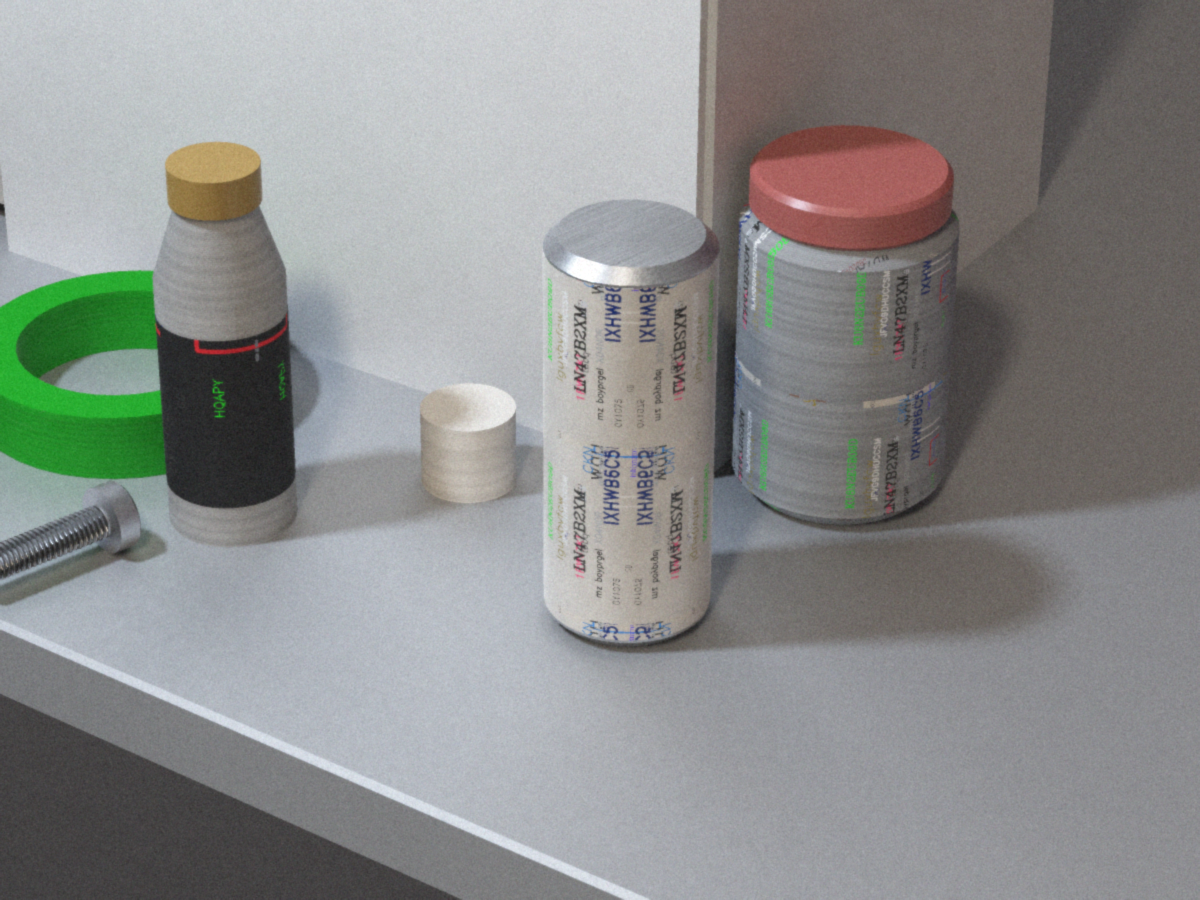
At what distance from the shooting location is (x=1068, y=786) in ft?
3.26

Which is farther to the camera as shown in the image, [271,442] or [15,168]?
[15,168]

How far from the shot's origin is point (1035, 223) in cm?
131.1

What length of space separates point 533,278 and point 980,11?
0.680 ft

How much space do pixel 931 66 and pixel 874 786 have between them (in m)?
0.32

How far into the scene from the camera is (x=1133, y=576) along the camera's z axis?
109.2 centimetres

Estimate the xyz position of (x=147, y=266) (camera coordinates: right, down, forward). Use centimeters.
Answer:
(-16.8, -6.8, 124.6)

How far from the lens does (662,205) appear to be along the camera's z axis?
1.02 metres

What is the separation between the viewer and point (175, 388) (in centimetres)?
107.9

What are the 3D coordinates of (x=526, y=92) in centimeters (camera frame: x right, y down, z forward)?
(-2.4, -11.8, 110.7)

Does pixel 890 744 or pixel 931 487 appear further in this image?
pixel 931 487

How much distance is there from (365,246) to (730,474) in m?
0.15

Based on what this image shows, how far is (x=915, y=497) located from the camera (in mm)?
1117

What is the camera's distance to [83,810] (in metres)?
2.38

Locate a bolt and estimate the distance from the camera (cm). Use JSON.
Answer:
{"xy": [76, 530], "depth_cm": 108.6}

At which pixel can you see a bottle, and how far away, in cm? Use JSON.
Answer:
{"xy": [223, 353], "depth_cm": 106.7}

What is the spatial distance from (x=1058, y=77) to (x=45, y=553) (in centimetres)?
54.7

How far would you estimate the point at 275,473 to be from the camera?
3.602ft

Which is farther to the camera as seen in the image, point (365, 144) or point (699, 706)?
point (365, 144)
